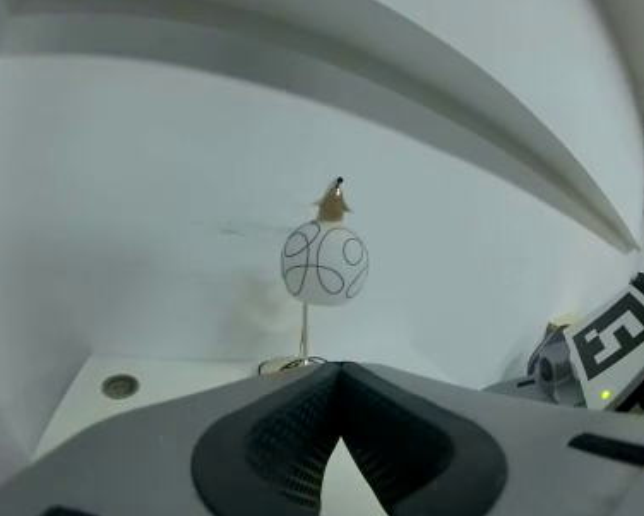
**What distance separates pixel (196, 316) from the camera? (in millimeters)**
498

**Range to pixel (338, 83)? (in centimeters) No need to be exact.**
47

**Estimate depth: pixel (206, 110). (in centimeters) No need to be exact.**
41

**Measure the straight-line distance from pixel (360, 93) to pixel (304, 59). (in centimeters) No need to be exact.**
14

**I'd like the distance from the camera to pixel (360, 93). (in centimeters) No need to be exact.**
49

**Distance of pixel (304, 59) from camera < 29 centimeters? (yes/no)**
No

